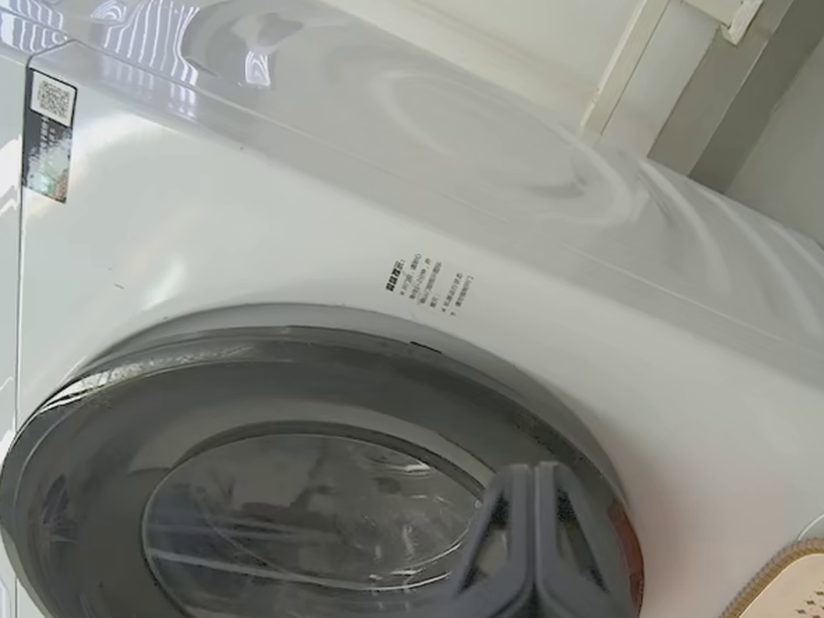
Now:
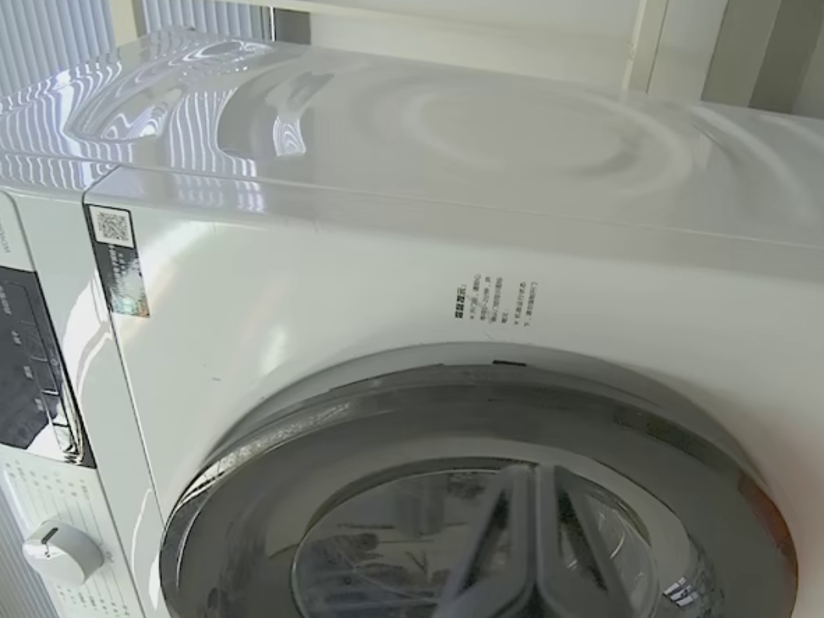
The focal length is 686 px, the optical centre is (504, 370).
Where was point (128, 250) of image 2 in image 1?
[62, 128]
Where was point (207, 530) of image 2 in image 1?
[63, 442]
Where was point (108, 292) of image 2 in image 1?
[26, 165]
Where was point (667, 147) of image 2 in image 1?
[613, 188]
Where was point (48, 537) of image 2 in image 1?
out of view
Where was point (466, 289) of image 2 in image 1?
[404, 265]
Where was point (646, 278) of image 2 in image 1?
[573, 299]
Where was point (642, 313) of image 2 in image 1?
[560, 330]
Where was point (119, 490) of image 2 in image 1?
out of view
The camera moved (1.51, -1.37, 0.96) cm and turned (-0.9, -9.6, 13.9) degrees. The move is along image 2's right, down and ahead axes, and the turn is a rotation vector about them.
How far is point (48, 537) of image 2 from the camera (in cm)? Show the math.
Same point in image 1: out of view, so can't triangulate
Depth by eye ≈ 53.1 cm
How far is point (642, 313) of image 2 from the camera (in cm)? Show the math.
Same point in image 1: (560, 330)
Lens distortion: small
With the camera's turn undone = (560, 330) rotated by (0.9, 9.6, -13.9) degrees = (664, 291)
Shift in x = 664 - 642 = 22 px
Pixels from centre = 664 - 504 = 160 px
Depth = (focal length * move right - pixels from centre * move ahead) / shift = (686 * 1.51 - 160 * 0.96) / 22 = (1035.86 - 153.6) / 22 = 882.26 / 22 = 40.1 cm
